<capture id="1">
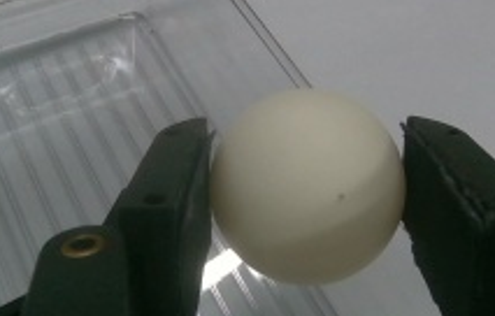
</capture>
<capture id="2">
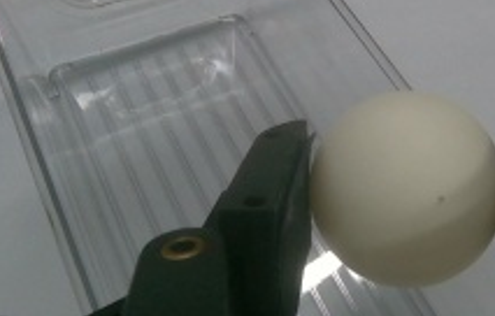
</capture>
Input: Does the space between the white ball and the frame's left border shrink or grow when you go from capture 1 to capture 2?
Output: grow
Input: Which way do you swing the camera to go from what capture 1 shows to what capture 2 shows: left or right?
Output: left
